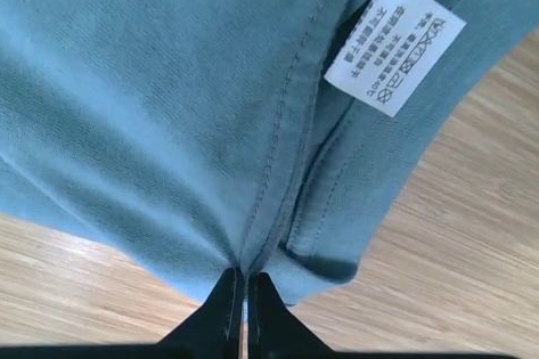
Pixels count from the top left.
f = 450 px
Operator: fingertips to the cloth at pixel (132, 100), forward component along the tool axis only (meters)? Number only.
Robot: 0.018
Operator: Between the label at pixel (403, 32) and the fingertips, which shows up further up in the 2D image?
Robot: the label at pixel (403, 32)
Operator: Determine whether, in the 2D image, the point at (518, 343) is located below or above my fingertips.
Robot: below
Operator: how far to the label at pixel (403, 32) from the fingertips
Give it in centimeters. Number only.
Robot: 8.6
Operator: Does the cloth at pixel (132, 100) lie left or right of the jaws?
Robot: left
